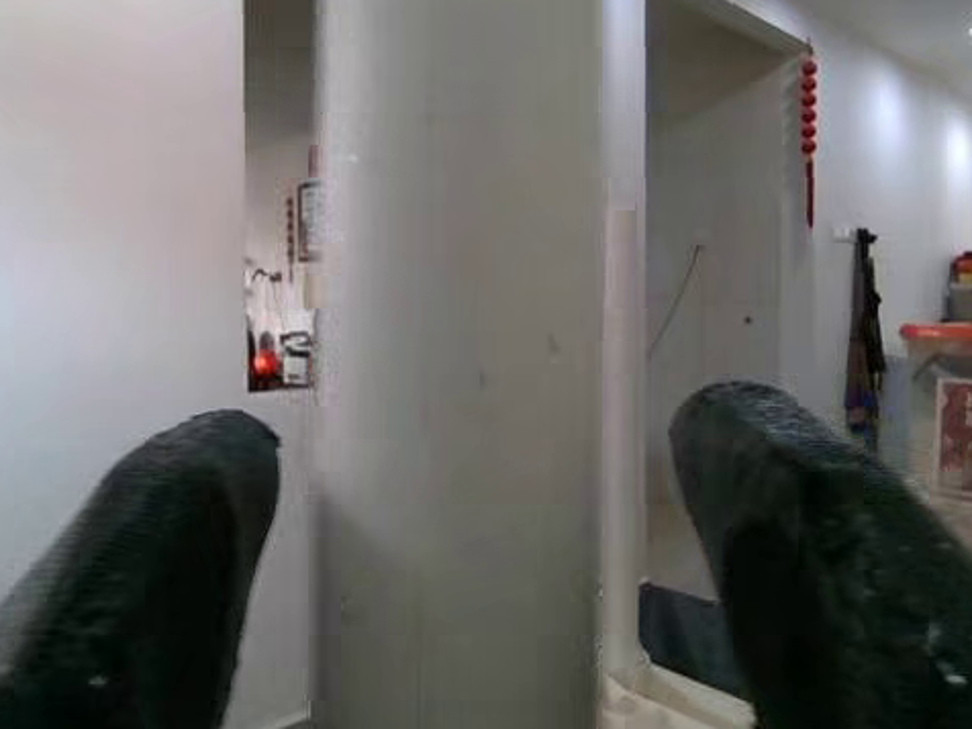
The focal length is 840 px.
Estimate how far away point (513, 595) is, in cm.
8.2
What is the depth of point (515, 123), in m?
0.083
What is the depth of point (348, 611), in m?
0.086
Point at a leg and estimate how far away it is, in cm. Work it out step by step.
Position in the image: (456, 342)
Opposite edges: (325, 339), (601, 342)
Size in pixels = sqrt((601 - 325)^2 + (342 - 339)^2) = 276 px
True size: about 2.9 cm
Depth = focal length * true size / size in pixels = 840 * 2.9 / 276 = 8.8 cm
